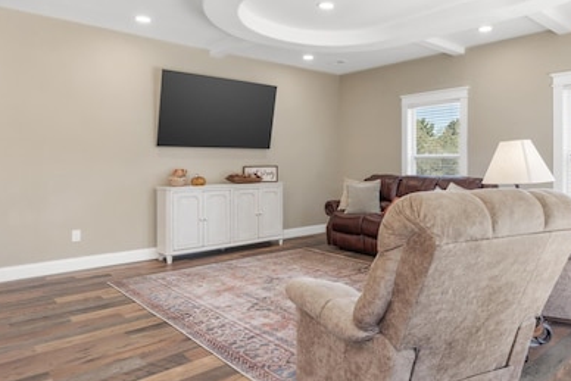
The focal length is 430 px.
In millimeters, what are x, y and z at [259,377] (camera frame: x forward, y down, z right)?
(2452, 1004, -121)

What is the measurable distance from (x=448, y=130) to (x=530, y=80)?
1261 mm

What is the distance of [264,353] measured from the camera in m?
2.72

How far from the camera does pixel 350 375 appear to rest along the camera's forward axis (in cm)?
174

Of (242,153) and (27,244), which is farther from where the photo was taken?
(242,153)

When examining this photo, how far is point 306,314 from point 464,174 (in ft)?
13.2

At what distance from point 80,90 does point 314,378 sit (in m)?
4.23

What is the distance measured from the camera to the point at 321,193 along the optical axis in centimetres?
710

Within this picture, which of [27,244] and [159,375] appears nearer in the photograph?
[159,375]

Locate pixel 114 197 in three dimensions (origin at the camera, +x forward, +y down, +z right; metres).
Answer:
(5.25, 0.07, -1.89)

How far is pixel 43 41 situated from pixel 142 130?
50.6 inches

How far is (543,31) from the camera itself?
14.4ft

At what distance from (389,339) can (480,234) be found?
1.64 ft

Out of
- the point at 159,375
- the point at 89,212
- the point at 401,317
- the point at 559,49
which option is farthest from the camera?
the point at 89,212

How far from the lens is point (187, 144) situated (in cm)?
571

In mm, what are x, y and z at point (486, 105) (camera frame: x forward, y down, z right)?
(4996, -1052, 2479)

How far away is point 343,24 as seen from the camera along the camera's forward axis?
4.70 meters

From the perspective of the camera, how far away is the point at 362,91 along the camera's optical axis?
6.75 meters

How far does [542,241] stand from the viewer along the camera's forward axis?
1499mm

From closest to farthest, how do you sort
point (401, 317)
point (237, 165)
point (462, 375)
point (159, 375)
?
point (401, 317)
point (462, 375)
point (159, 375)
point (237, 165)

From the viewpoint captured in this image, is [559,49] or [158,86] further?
[158,86]

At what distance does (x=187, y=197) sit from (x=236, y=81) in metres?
1.72

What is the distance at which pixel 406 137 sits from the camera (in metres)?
6.05
